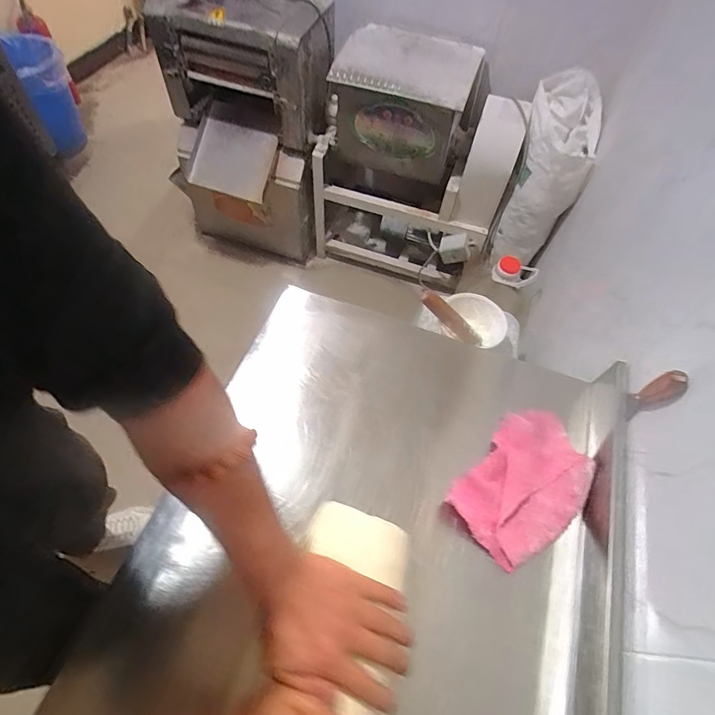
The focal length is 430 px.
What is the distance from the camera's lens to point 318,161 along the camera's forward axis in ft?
5.05

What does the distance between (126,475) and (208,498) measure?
3.686 feet

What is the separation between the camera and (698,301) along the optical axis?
1.30 metres

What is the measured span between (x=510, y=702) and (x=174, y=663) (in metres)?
0.53

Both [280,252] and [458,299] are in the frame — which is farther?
[280,252]

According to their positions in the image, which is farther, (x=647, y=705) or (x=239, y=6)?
(x=239, y=6)

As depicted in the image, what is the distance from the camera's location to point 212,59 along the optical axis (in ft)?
4.38

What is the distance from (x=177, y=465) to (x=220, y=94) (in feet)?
5.03

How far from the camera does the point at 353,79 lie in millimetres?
1254

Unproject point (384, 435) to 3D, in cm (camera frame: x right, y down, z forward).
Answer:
(4.3, 12.6, 68.3)

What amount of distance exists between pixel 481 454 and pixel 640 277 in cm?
107.2

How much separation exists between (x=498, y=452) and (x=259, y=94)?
1324 millimetres

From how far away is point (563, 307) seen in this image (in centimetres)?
148.6

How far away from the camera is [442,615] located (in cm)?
57.3

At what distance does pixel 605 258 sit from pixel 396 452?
1134 millimetres

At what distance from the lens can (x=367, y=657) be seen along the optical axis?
42.8 centimetres

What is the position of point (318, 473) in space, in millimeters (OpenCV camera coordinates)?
(-60, 178, 654)

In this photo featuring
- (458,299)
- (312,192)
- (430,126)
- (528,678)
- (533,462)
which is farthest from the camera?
(312,192)

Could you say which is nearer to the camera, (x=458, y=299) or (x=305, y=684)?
(x=305, y=684)

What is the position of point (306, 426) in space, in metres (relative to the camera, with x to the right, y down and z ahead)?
(-0.083, 0.112, 0.691)

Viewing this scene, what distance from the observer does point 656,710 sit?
43.6 centimetres

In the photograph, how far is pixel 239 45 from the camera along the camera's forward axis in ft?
4.16

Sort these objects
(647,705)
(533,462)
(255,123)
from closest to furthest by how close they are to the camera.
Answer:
(647,705), (533,462), (255,123)
